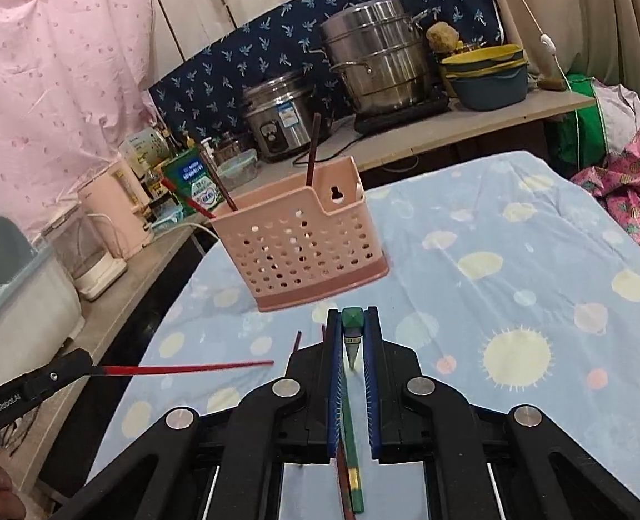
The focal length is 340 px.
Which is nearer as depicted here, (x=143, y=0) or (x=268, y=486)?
(x=268, y=486)

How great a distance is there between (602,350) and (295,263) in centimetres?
34.4

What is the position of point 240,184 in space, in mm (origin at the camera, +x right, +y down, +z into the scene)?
(-250, -232, 1040)

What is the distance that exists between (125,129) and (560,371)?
4.934 ft

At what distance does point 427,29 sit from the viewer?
2.921 ft

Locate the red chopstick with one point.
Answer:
(185, 369)

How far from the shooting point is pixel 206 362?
421 millimetres

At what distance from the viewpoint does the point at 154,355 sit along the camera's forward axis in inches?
18.98

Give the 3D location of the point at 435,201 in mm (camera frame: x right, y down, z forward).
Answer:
(184, -92, 526)

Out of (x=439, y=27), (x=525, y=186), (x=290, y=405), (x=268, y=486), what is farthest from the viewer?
(x=439, y=27)

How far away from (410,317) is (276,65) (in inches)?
46.02

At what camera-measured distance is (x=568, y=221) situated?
1.132 feet

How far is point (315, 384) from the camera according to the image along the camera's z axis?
0.085 m

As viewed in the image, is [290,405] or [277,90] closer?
[290,405]

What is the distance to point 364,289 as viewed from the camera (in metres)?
0.417

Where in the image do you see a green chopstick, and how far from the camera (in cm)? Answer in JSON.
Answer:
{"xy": [353, 320], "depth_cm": 11.9}

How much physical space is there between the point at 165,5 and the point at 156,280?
1.236m

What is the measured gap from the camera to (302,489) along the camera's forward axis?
9.39 inches

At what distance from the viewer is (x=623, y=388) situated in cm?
17.4
